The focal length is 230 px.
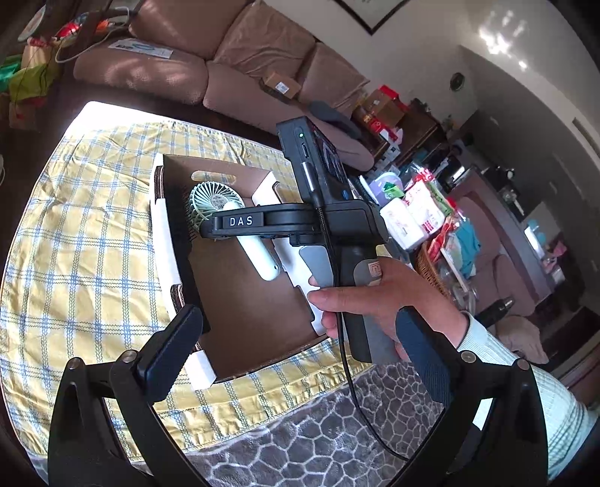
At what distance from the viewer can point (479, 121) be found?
2629mm

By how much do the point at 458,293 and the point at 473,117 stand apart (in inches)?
157.68

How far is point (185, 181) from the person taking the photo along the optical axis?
0.918ft

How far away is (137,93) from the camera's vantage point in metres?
0.585

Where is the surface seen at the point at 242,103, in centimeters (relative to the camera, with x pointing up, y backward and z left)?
(59.3, -84.7, 24.2)

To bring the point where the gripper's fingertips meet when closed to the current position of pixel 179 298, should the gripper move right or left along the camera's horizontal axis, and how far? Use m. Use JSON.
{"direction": "left", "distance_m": 0.092}

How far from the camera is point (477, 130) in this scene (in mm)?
2698

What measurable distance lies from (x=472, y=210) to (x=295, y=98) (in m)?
1.682

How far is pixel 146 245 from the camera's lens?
0.712 feet

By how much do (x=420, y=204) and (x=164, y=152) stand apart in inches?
30.59

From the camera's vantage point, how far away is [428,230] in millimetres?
738

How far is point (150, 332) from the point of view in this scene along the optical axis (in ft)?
0.552

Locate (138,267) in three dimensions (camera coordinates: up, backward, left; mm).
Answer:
(-27, -197, 166)

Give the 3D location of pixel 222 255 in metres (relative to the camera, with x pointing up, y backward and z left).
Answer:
(-0.017, -0.274, 0.094)

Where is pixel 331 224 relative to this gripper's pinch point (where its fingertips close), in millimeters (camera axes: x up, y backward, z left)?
(46, -25, -23)

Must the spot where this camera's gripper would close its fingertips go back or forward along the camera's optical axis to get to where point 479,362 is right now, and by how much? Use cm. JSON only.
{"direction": "back", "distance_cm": 7.4}

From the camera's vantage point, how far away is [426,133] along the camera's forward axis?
2.118 metres

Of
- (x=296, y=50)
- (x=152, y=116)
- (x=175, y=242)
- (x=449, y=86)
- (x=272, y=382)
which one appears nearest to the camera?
(x=272, y=382)

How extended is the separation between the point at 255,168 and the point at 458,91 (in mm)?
3627

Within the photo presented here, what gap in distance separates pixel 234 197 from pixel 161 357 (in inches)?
10.48

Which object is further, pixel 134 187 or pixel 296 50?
pixel 296 50

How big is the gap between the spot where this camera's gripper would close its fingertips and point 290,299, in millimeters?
172

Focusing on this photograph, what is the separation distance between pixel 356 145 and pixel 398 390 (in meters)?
1.445

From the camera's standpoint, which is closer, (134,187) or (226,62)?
(134,187)

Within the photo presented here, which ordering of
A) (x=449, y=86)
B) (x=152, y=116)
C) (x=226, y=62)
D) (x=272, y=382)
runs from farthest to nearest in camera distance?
(x=449, y=86)
(x=226, y=62)
(x=152, y=116)
(x=272, y=382)

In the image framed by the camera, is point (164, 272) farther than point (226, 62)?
No

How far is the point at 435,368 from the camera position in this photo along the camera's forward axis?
0.065m
